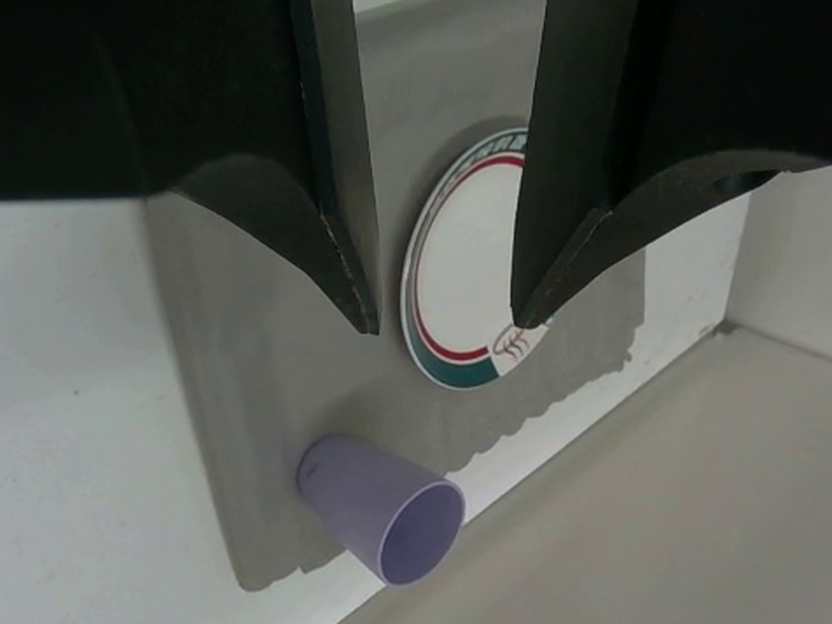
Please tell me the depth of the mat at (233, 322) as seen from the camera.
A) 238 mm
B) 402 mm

B

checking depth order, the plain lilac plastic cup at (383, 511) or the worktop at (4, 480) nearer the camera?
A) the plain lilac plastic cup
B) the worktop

B

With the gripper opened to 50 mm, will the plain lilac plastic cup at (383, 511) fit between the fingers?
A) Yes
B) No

B

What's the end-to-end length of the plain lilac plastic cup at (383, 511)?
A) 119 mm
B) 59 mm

A

